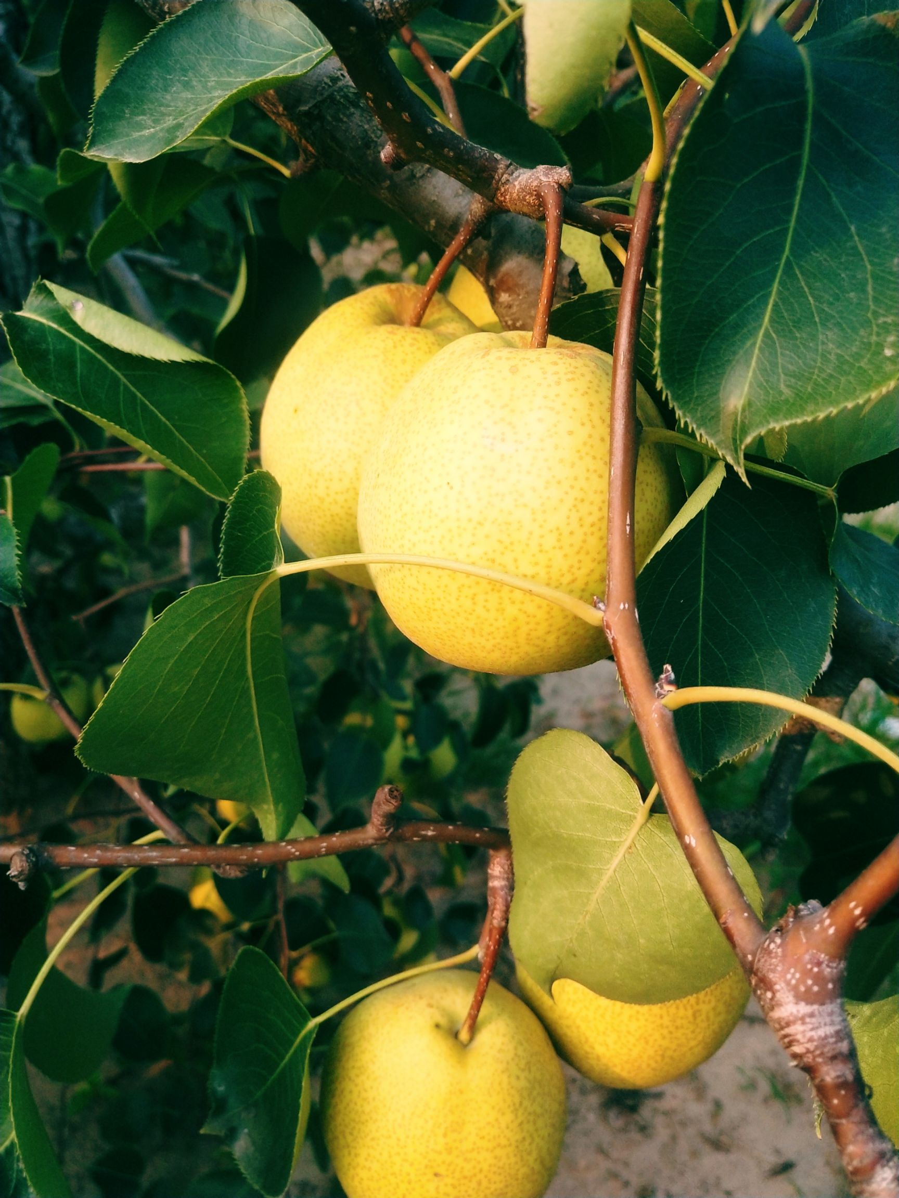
What's the z-distance of the green leaf seen at <740, 611> from the camera? Reply in plain English.
Approximately 29 centimetres.
How far would I have to move to get from the pear with speckled skin seen at <505, 499> to the light green pear seen at <344, 407> in a straight line? Reply in plain English.
Roughly 8 centimetres.
Camera-to-light green pear seen at <344, 407> range? Reply in plain English.
I'd estimate 33 centimetres.
For my depth test, please say which of the point at <220, 467> and the pear with speckled skin seen at <505, 499> is the farther object. Reply in plain English.
I think the point at <220, 467>.
